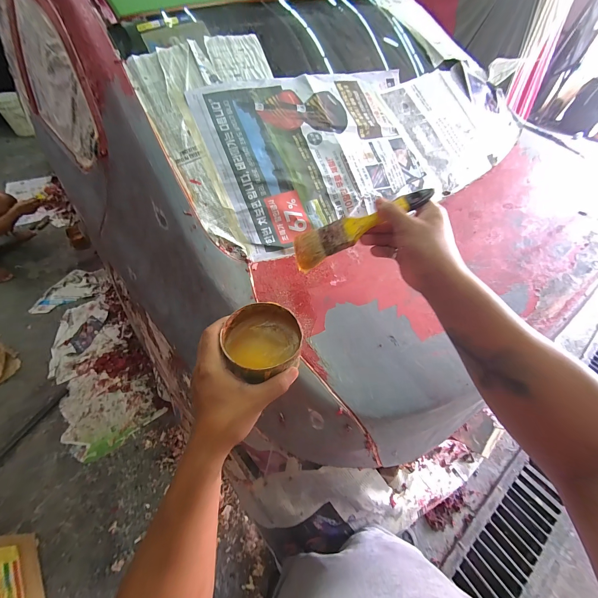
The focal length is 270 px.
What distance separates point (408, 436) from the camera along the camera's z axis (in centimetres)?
39.6

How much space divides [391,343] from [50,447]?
1620 millimetres

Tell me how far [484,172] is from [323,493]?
0.873 meters

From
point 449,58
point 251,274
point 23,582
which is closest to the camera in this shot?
point 251,274

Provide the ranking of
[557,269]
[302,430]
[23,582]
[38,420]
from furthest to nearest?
[38,420], [23,582], [557,269], [302,430]

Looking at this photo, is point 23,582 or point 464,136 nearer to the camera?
point 464,136

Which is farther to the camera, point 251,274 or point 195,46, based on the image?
point 195,46

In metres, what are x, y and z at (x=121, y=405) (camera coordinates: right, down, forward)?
(-0.900, 0.542, 1.365)

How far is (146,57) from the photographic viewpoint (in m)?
0.538

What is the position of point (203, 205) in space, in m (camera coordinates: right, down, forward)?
(-0.175, -0.171, 0.494)

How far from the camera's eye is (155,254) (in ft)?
1.746

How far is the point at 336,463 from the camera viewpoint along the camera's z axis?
0.420 meters

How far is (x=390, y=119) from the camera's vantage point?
0.644 meters

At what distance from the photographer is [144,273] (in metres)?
0.577

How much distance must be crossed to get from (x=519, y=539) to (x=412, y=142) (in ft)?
5.401

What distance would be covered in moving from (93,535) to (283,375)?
4.583 ft

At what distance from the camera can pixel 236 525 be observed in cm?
111.9

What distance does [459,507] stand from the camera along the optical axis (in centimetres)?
119.1

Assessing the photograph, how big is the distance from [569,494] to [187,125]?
74.5cm

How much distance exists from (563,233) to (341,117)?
0.563 meters

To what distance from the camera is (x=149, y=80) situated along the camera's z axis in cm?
52.7

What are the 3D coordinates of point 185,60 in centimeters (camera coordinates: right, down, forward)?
(-22.9, -48.2, 54.4)
